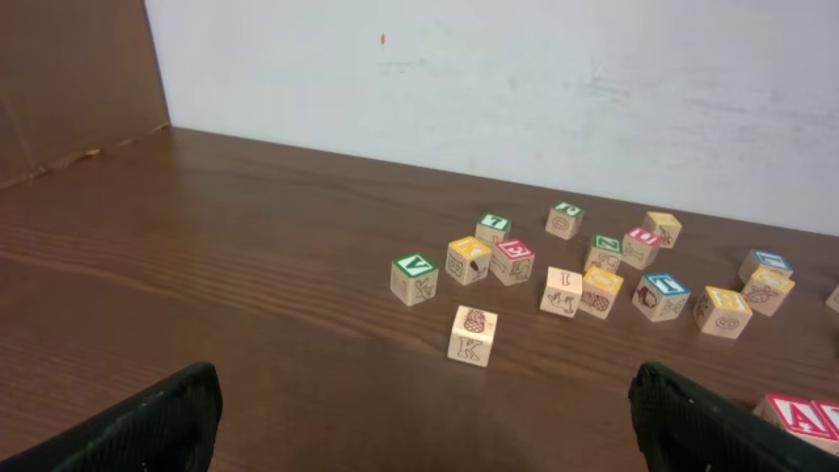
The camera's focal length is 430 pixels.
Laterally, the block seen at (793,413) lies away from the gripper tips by 23.6 cm right.
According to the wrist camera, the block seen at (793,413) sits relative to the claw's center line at 14.7 cm down.
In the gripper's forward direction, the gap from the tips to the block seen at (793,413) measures 12.1 cm.
